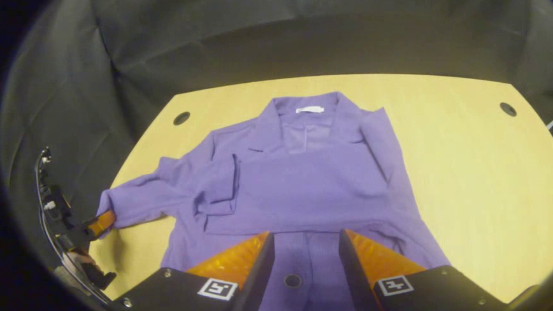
estimated depth of pixel (271, 208) (cm): 25.6
pixel (234, 238) distance from viewpoint (cm): 24.6
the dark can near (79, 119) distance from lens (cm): Dark can not visible
purple cardigan (x, y): (302, 183)
